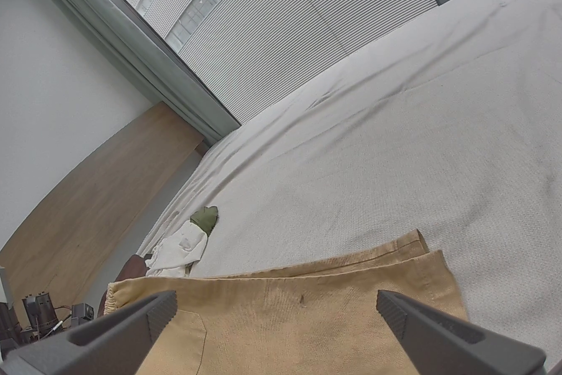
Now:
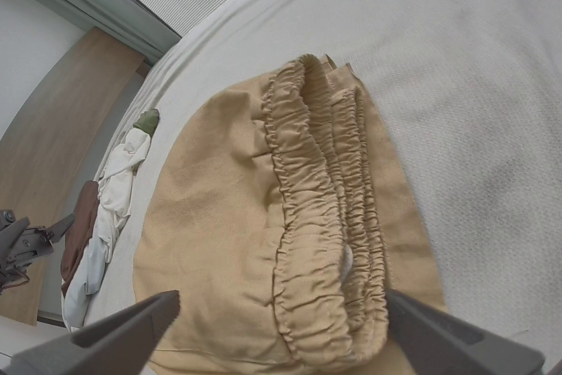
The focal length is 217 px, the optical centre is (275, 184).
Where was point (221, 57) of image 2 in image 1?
[287, 171]
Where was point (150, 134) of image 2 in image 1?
[207, 233]
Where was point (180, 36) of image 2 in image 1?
[239, 124]
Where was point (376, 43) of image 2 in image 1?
[465, 214]
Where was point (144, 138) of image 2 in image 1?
[201, 236]
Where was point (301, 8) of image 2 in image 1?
[374, 137]
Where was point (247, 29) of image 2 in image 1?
[315, 146]
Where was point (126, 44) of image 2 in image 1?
[188, 123]
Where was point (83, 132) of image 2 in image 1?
[137, 199]
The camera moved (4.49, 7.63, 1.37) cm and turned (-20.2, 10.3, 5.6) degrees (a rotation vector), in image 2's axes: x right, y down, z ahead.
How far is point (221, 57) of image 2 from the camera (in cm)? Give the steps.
In image 1: (287, 171)
Lens distortion: too large to triangulate
Depth ≈ 37.9 cm
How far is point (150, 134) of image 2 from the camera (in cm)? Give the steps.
In image 1: (207, 233)
Lens distortion: too large to triangulate
Depth ≈ 44.7 cm
